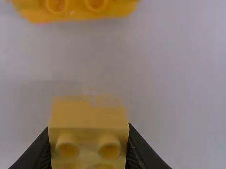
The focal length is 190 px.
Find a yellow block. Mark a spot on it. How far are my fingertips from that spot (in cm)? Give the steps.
Where the fingertips would meet: pixel (87, 135), depth: about 9.5 cm
Yellow block: pixel (88, 118), depth: about 8.4 cm
Forward = object depth - fingertip depth = 8.4 - 9.5 = -1.1 cm
Right of the fingertips: about 0.0 cm
Down from the fingertips: about -1.2 cm
Straight-line distance = sqrt(forward^2 + right^2 + down^2) = sqrt((-1.1)^2 + 0.0^2 + (-1.2)^2) = 1.6 cm
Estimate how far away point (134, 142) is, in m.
0.072
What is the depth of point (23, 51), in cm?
10.9
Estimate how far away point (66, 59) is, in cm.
11.0
